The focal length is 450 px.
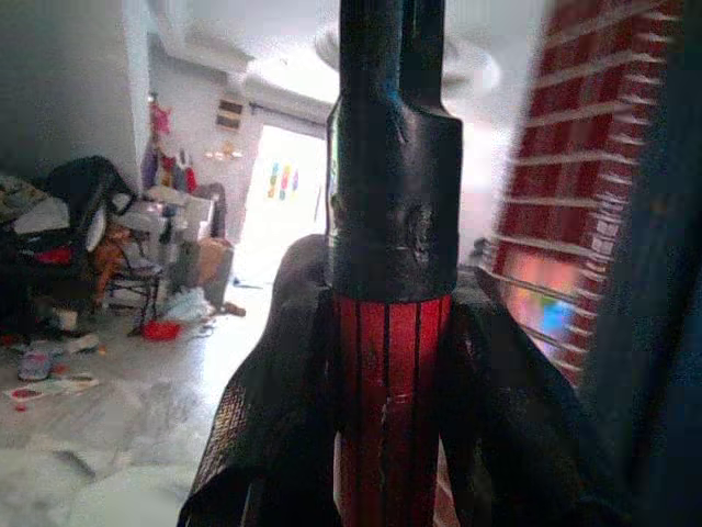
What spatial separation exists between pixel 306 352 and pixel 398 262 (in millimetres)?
19

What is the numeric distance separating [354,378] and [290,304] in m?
0.02

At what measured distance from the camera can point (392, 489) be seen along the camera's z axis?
0.08 meters

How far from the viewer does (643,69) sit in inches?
18.69

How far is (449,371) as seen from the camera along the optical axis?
74 mm

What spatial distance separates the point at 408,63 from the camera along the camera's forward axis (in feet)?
0.22

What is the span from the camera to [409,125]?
2.50 inches

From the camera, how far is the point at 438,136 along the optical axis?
6.5 centimetres

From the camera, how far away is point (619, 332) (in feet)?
1.56

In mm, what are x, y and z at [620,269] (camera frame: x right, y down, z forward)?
(280, 11, 474)

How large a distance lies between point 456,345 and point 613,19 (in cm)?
60.1

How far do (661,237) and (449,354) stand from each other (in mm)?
494

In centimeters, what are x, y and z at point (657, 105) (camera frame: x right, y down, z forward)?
(31.1, -15.7, 46.2)

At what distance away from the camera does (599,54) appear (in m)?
0.52

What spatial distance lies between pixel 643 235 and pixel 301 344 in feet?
1.66

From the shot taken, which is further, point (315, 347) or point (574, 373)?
point (574, 373)

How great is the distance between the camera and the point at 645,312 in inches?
18.61

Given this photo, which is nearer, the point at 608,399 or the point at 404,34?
the point at 404,34

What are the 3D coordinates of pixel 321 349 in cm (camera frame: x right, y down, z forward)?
(-0.5, 1.4, 6.9)

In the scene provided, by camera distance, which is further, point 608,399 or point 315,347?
point 608,399
